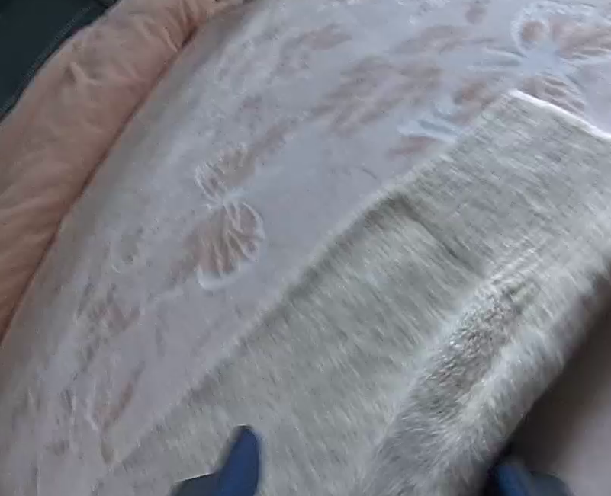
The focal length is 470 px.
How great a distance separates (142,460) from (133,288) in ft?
0.517

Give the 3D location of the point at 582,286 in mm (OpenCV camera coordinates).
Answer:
(62, 7, 93)

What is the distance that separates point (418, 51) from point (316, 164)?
9.2 cm

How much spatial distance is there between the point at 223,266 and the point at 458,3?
21.7cm

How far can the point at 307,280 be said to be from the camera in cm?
18.6

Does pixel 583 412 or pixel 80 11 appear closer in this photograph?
pixel 583 412

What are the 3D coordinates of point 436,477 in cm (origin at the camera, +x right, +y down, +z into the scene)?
(2.8, 5.0, 9.2)

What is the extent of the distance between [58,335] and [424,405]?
44.1 cm

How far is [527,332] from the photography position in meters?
0.096

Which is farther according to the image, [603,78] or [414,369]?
[603,78]

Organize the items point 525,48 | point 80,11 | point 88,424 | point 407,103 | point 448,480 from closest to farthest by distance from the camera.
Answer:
point 448,480 → point 525,48 → point 407,103 → point 88,424 → point 80,11

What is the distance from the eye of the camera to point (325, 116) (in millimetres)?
275

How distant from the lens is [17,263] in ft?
2.555

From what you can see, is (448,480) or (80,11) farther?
(80,11)

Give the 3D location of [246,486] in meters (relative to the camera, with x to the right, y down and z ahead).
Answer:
(-0.015, 0.052, 0.096)

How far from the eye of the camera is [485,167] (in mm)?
144

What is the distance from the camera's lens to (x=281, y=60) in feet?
1.359

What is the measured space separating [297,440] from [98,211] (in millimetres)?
561

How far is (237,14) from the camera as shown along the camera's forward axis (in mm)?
783

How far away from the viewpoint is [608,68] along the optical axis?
14.7 cm

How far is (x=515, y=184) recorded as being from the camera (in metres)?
0.131

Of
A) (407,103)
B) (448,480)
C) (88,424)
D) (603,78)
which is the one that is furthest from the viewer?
(88,424)

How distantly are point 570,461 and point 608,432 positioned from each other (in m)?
0.011
